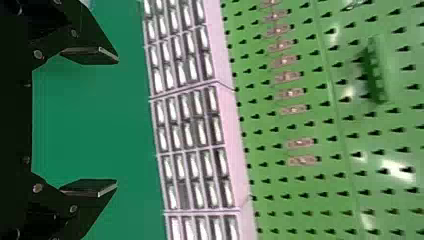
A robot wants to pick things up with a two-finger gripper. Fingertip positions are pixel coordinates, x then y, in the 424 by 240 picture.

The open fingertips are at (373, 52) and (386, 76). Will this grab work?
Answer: No

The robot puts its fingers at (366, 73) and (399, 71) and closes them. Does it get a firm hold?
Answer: Yes

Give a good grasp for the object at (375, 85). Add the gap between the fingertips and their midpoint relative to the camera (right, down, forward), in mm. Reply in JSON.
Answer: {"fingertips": [[368, 71], [394, 66]], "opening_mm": 53, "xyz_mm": [410, -130, 521]}

